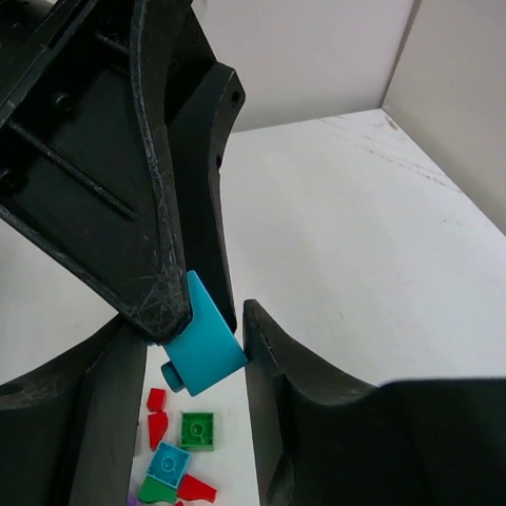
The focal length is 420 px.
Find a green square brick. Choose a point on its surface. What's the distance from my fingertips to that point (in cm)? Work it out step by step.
Where the fingertips would meet: pixel (196, 310), depth ~ 14.9 cm
Green square brick: pixel (198, 424), depth ~ 40.1 cm
Forward = object depth - fingertip depth = 40.1 - 14.9 = 25.2 cm
Right of the fingertips ~ -0.7 cm
Down from the fingertips ~ 14.3 cm
Total distance = sqrt(forward**2 + right**2 + down**2) = sqrt(25.2**2 + (-0.7)**2 + 14.3**2) = 29.0 cm
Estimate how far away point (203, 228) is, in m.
0.163
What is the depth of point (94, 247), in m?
0.120
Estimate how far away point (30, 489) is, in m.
0.058
